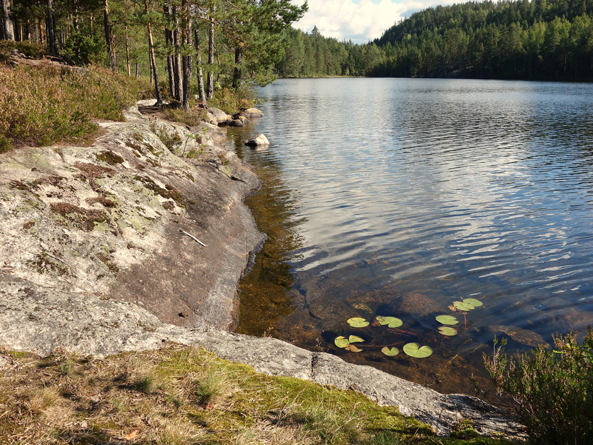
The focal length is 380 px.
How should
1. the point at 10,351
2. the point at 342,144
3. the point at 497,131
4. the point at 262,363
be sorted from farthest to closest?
1. the point at 497,131
2. the point at 342,144
3. the point at 262,363
4. the point at 10,351

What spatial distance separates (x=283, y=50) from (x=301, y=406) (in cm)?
4439

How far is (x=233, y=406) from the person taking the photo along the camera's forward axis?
12.0 ft

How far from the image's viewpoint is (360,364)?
22.0ft

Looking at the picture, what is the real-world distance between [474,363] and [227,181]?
11910 mm

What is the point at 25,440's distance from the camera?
9.21ft

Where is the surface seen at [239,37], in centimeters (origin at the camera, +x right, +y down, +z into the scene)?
(-330, -1065, 2161)

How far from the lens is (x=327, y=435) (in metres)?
3.31

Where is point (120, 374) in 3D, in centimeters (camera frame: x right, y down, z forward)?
(-181, 156, 383)

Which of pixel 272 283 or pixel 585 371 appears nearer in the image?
pixel 585 371

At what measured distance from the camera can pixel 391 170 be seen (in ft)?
67.3

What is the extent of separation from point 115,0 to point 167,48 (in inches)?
472

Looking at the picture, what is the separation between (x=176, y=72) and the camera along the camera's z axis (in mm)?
30452

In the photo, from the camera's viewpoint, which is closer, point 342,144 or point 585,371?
point 585,371

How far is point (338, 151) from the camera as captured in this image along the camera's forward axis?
25.5 metres

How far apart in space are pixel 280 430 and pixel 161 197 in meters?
7.94

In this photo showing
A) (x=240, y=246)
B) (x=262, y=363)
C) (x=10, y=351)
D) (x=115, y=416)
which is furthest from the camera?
(x=240, y=246)

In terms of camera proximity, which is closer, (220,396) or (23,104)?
(220,396)

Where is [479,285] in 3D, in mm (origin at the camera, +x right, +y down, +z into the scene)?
(4432, 1520, 9255)

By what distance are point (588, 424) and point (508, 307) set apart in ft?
19.1

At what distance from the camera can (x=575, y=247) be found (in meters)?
11.2

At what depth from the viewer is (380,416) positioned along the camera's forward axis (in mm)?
3921

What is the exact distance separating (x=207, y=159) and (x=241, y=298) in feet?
32.4
